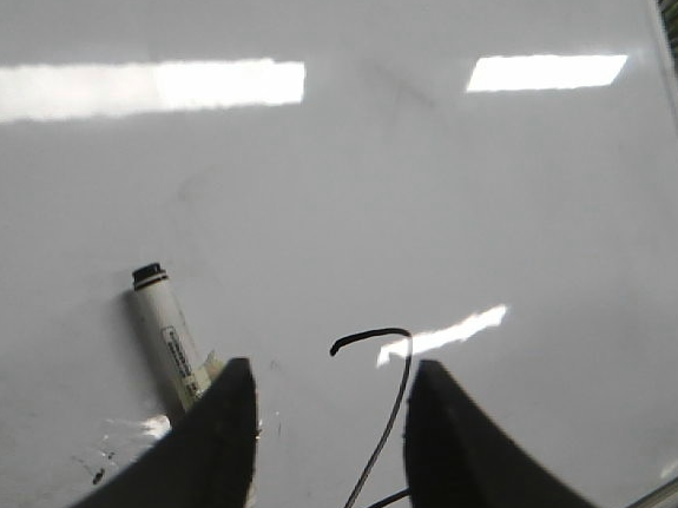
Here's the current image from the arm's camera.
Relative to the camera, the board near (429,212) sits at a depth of 0.36 m.
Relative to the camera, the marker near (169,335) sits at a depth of 0.26 m.
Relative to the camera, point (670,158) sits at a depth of 0.51 m.
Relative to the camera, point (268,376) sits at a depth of 0.29 m.
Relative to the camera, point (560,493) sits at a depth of 0.07 m.
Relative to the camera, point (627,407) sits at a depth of 0.44 m.
